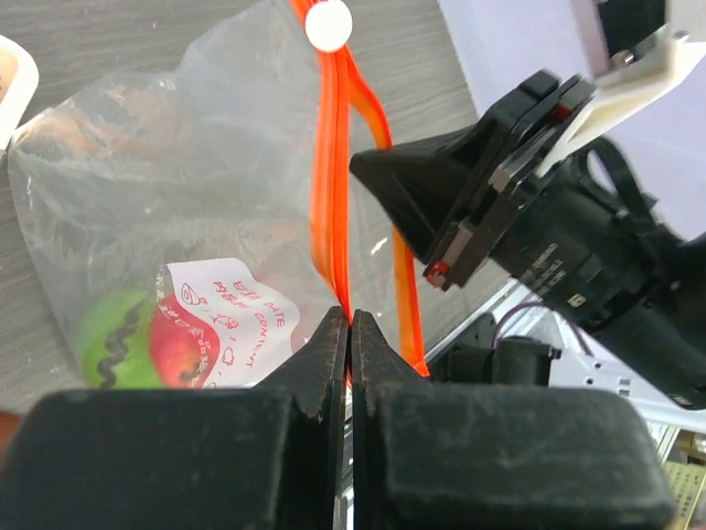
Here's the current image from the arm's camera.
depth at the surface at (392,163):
23 centimetres.
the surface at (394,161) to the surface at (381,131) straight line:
2 centimetres.
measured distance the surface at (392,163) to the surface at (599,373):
33 centimetres.
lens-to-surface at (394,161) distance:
23 centimetres.
